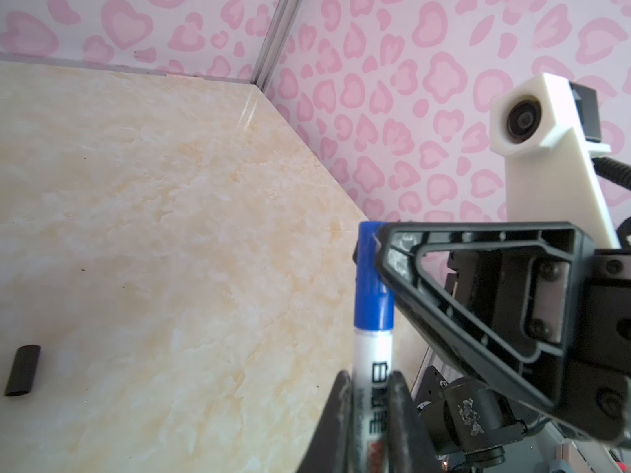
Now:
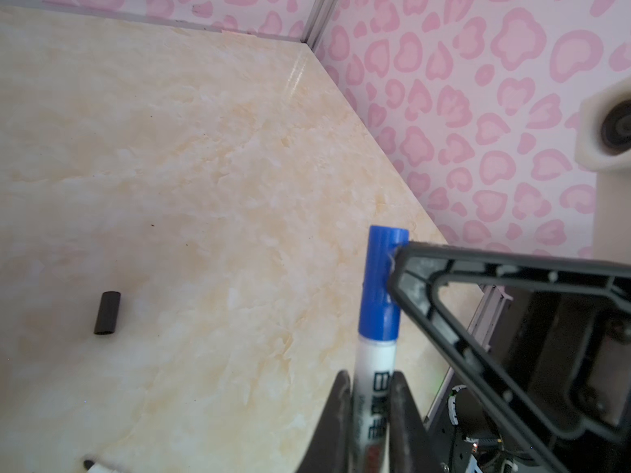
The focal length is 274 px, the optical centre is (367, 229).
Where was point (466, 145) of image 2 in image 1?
[412, 170]
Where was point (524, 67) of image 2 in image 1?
[453, 101]
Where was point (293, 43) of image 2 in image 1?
[242, 84]
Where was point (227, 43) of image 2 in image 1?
[171, 86]
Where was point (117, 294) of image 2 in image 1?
[37, 348]
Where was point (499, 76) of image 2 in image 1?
[433, 109]
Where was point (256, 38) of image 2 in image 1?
[202, 80]
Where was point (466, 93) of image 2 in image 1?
[407, 124]
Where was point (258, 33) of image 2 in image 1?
[205, 76]
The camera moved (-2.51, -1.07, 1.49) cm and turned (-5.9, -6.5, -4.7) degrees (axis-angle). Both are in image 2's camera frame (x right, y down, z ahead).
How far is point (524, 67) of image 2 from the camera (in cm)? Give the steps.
In image 1: (453, 101)
Lens distortion: small, but non-square pixels can throw off triangulation
Estimated depth ≈ 49.4 cm
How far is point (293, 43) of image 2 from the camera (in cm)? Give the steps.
In image 1: (242, 84)
Lens distortion: small, but non-square pixels can throw off triangulation
Estimated depth ≈ 64.3 cm
